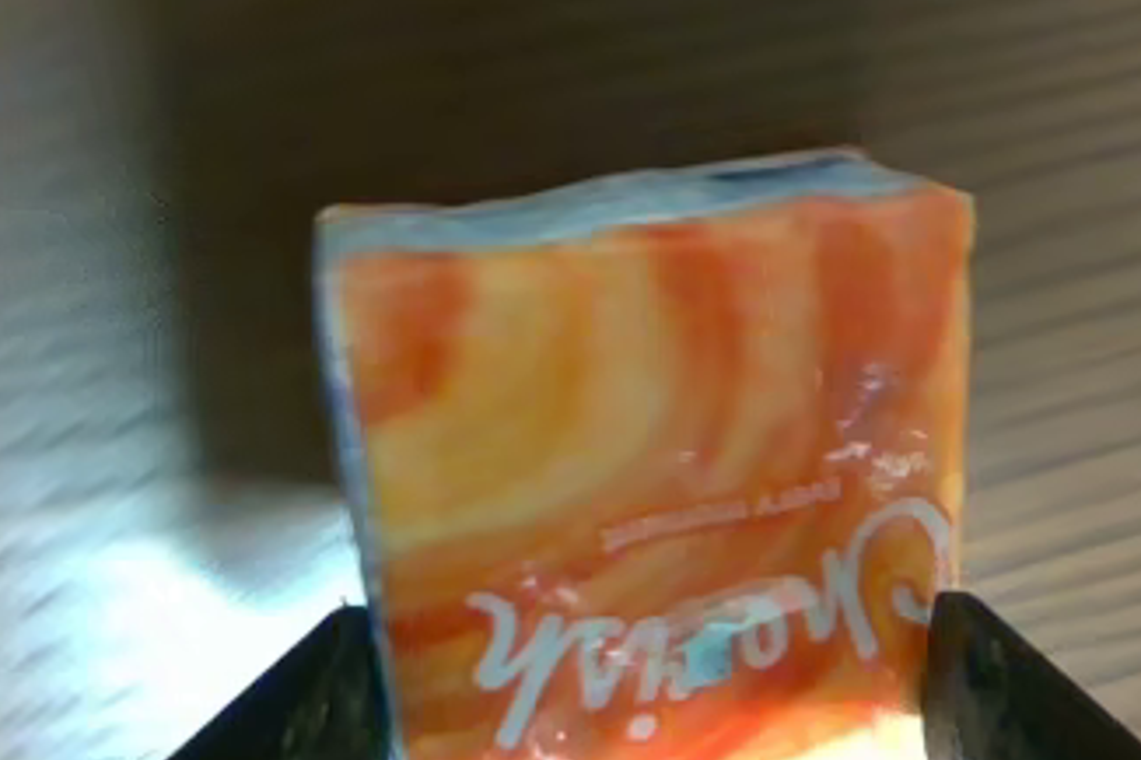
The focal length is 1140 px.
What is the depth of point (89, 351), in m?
0.106
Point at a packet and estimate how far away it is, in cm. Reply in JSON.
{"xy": [642, 351], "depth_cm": 8.6}
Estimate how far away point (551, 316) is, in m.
0.084
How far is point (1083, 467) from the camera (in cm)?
12.7
